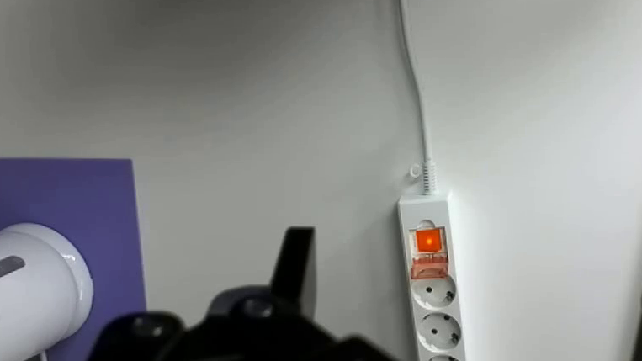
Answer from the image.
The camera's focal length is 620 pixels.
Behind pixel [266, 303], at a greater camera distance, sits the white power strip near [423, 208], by 17.1 inches.
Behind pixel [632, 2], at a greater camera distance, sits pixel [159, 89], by 4.8 inches.
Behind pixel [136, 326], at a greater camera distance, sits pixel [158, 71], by 20.4 inches.
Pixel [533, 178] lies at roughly 21.9 inches from the camera.
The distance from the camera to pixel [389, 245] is 23.7 inches.
